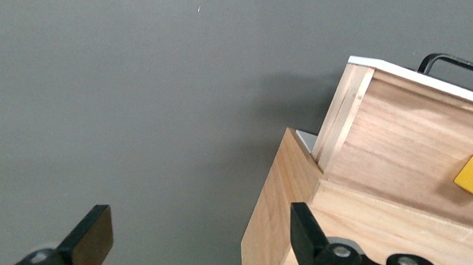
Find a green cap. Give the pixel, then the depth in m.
no green cap visible
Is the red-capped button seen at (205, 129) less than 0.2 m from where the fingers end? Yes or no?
not in view
